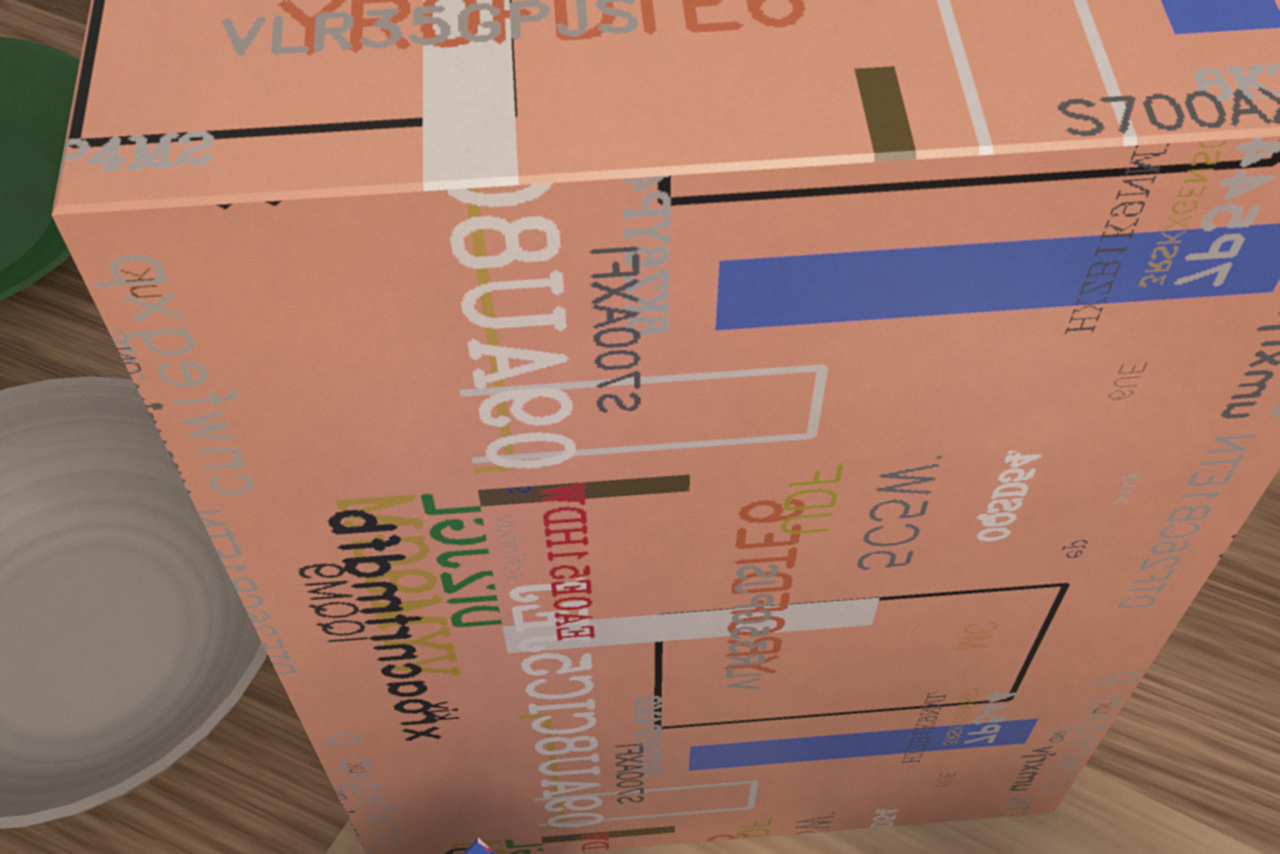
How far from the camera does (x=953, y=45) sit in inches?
8.06

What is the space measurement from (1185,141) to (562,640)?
0.525 feet

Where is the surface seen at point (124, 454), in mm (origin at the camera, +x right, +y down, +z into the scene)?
(-161, 9, 466)

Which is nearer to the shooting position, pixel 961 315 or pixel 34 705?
pixel 961 315

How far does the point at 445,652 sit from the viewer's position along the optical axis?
30.2 centimetres

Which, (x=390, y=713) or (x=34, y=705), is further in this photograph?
(x=34, y=705)

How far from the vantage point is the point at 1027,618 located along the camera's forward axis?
0.31m

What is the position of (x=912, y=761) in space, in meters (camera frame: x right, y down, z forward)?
(0.069, 0.084, 0.376)

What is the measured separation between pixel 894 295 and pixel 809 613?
0.333 feet

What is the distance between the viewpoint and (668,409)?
23.7 centimetres

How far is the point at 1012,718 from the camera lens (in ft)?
1.17

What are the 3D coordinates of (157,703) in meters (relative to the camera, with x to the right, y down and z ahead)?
(-0.141, 0.081, 0.437)

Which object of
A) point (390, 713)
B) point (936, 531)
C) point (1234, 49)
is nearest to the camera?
point (1234, 49)

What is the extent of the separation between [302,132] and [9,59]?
0.43 metres

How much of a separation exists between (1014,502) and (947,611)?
43 mm

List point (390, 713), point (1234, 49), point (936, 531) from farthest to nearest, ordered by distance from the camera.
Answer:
point (390, 713) → point (936, 531) → point (1234, 49)

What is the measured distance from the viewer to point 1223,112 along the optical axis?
197mm

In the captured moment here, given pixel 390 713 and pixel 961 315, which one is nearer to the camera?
pixel 961 315

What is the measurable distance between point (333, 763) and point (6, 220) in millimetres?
296

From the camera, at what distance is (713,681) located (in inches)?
12.80

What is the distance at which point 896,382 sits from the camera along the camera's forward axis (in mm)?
236

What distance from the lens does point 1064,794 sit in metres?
0.41

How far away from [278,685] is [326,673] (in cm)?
14.7
